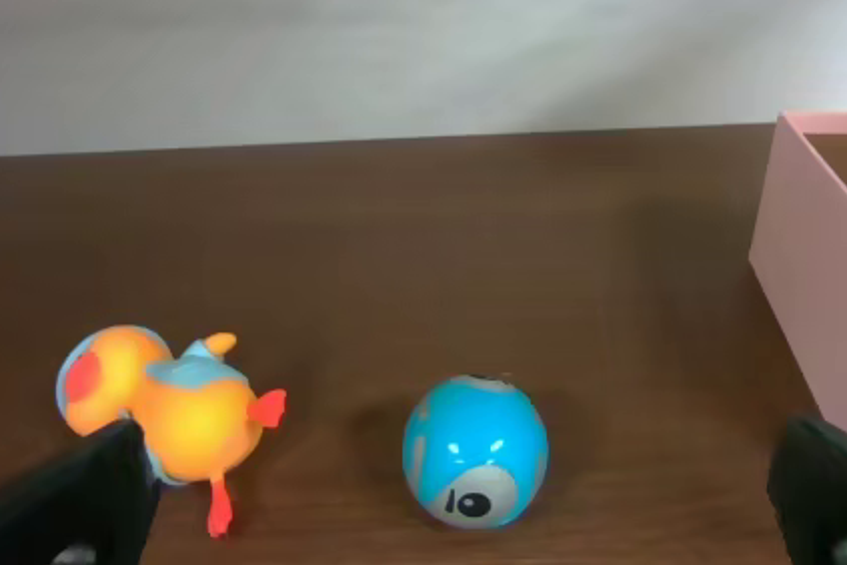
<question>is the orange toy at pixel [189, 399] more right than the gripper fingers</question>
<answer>No</answer>
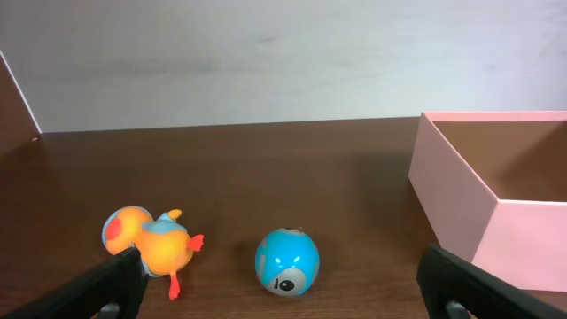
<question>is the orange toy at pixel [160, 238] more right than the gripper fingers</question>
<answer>No</answer>
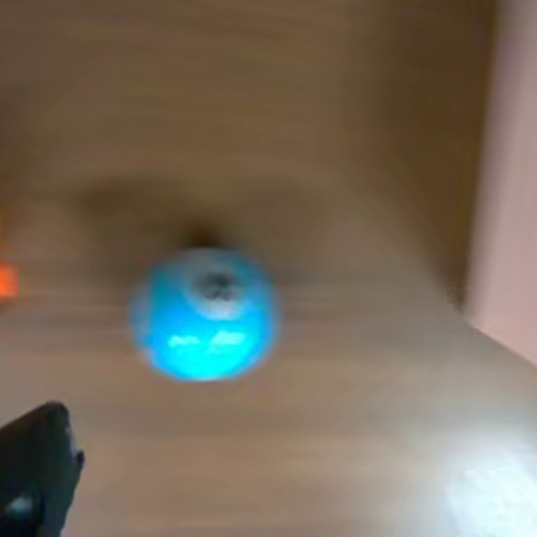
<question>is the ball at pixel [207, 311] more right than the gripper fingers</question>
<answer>No</answer>
